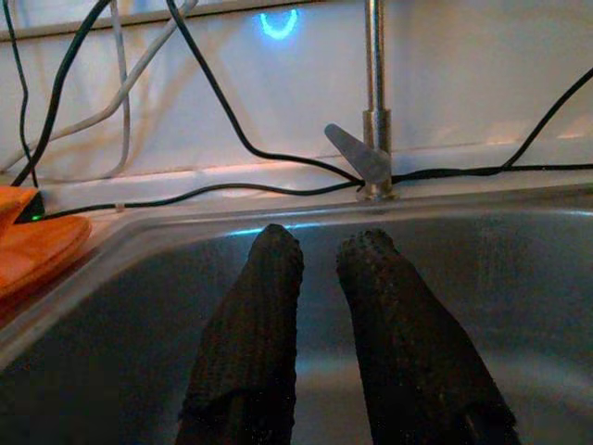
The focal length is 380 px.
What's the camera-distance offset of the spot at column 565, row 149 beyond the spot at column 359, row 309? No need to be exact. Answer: 32 cm.
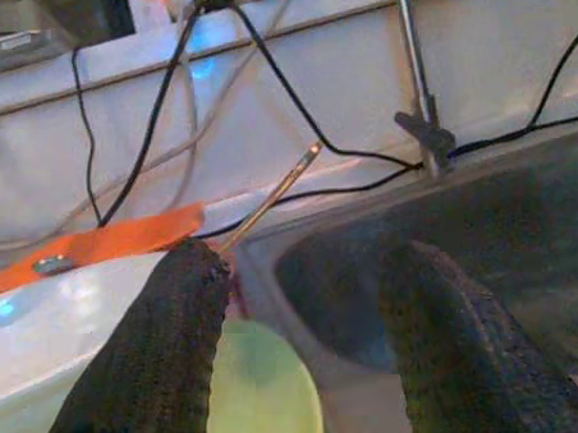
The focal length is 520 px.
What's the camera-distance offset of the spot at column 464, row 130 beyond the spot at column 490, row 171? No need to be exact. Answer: 9 cm.
